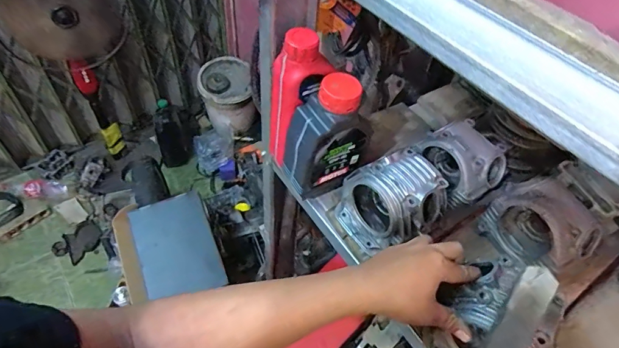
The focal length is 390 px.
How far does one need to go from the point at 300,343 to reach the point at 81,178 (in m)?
1.389

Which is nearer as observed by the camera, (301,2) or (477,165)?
(301,2)

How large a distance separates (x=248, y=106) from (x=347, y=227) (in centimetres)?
144.2

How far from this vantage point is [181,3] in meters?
1.740

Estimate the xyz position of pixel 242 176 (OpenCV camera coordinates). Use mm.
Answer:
(-320, 10, 1858)

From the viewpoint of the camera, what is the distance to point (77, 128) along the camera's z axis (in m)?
2.029

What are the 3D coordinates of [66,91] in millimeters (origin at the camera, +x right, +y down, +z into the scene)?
(-1149, -391, 1833)

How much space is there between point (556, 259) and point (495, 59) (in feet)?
1.263

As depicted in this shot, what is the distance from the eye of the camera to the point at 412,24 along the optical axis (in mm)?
279

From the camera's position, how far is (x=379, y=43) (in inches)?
23.49

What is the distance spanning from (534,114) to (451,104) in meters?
0.576

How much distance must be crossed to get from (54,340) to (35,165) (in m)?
1.878

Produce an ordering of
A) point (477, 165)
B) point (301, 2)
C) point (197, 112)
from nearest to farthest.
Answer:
point (301, 2)
point (477, 165)
point (197, 112)

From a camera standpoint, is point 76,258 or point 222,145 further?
point 222,145

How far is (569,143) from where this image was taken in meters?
0.221

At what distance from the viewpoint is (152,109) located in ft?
6.735

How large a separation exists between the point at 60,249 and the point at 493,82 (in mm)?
1841

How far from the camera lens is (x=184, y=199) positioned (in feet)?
4.101

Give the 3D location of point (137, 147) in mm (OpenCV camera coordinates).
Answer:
(-886, -137, 2001)

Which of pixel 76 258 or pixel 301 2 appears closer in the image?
pixel 301 2

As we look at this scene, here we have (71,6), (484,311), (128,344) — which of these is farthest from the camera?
(71,6)

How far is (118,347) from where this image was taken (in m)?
0.355

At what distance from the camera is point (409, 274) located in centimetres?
39.2
